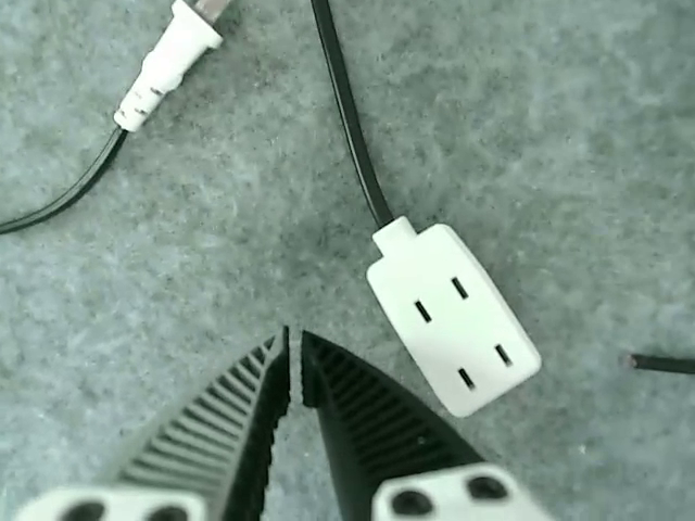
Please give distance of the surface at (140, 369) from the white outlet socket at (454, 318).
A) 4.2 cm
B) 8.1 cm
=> B
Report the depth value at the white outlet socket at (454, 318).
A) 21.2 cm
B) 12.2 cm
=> B
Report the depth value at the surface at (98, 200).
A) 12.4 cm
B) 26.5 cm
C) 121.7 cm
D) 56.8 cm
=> A
